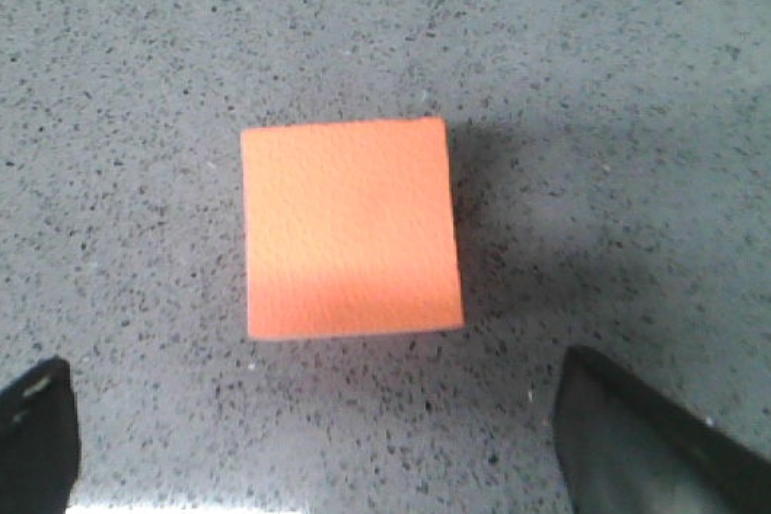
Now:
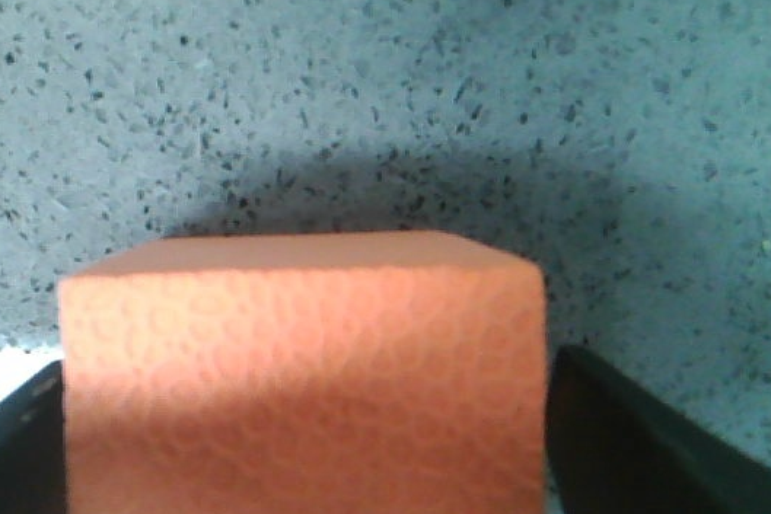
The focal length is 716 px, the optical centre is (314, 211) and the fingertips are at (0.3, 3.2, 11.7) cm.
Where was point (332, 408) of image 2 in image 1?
[357, 180]
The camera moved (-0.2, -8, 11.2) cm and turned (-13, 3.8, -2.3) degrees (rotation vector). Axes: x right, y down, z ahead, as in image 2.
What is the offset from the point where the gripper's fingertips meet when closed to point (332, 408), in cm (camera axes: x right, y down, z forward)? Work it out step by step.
Match in image 1: (357, 180)
Lens distortion: small
With the camera's turn undone = (357, 180) rotated by (13, -3.8, 2.3) degrees = (315, 14)
Shift in y = 14 - 408 = -394 px
Pixels from centre = 14 - 211 = -197 px
Depth = (focal length · move down - pixels from centre · move ahead) / shift = (716 · (-8) - (-197) · 11.2) / (-394) = (-5728 - (-2206.4)) / (-394) = -3521.6 / (-394) = 8.9 cm
Right of the camera = (x - centre x) · depth / focal length = (332 - 314) · 8.9 / 716 = 0.2 cm
Down from the camera = (y - centre y) · depth / focal length = (408 - 211) · 8.9 / 716 = 2.4 cm
Offset = (right, down, depth) - fingertips = (0.2, 2.4, 8.9) - (0.3, 3.2, 11.7) = (-0.1, -0.8, -2.8) cm
If I closed now, would that point be between the fingertips? maybe
